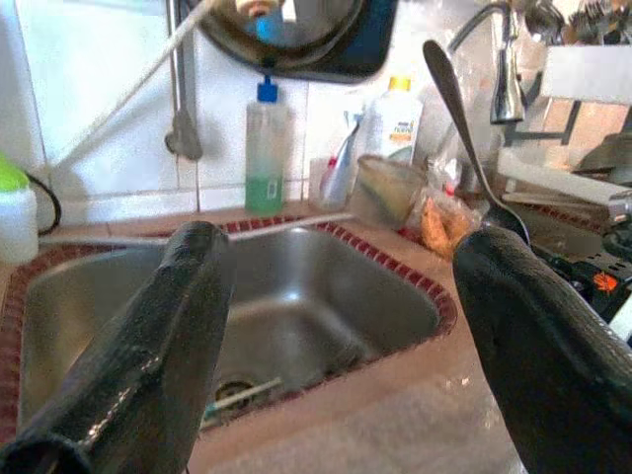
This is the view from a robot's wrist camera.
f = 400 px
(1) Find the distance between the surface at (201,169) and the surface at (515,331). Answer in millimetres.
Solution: Looks like 601 mm.
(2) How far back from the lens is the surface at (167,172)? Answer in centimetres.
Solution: Approximately 59.2 cm.
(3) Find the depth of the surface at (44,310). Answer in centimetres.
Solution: 42.8 cm or so.
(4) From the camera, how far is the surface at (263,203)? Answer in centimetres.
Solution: About 64.0 cm from the camera.
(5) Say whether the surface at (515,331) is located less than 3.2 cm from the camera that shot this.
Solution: No
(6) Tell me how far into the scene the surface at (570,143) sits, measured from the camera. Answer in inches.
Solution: Around 43.5 in.
